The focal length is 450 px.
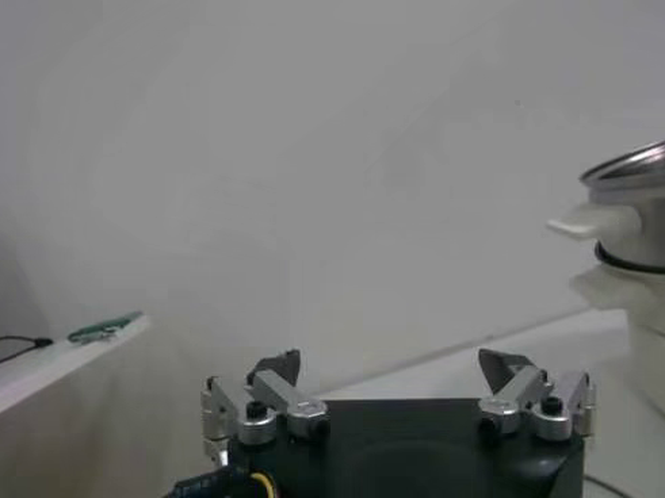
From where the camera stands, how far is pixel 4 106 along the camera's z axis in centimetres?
68.5

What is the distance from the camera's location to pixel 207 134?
660mm

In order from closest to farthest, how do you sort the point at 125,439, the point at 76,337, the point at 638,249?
the point at 638,249, the point at 76,337, the point at 125,439

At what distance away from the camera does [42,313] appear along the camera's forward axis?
28.65 inches

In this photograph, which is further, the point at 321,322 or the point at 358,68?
the point at 321,322

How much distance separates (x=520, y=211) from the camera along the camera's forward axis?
24.78 inches

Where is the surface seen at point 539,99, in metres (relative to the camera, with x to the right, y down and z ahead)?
(0.293, -0.211, 0.606)

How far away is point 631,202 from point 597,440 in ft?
0.687

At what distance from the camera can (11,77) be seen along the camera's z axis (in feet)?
2.223

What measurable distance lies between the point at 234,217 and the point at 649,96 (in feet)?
2.029

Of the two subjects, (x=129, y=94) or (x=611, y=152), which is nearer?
(x=611, y=152)

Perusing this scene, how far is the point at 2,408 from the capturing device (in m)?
0.394

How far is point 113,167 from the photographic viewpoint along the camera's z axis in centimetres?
68.1

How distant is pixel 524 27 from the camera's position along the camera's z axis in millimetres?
595

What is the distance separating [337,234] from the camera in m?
0.661

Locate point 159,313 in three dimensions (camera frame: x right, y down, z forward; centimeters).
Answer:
(-26.6, 9.9, 70.7)

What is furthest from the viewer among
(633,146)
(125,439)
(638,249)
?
(125,439)

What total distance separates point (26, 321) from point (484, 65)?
0.795m

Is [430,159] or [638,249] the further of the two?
[430,159]

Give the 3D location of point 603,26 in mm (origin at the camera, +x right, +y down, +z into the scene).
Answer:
(374, -308, 584)

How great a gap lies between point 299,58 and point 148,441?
0.644 meters

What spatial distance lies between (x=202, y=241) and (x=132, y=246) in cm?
11.0

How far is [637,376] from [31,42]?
0.872 m
